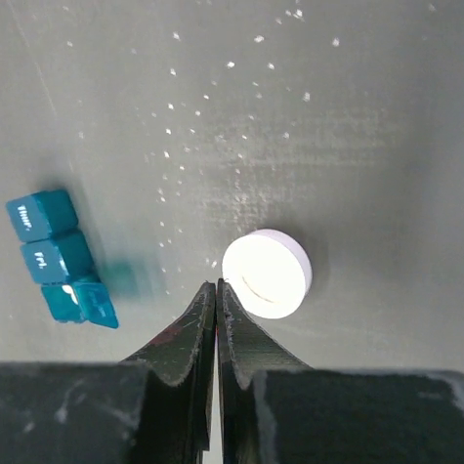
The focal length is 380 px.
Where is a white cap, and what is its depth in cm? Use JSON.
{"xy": [267, 266], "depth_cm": 16.6}
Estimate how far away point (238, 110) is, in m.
0.164
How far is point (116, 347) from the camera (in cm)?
27.4
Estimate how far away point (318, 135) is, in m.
0.149
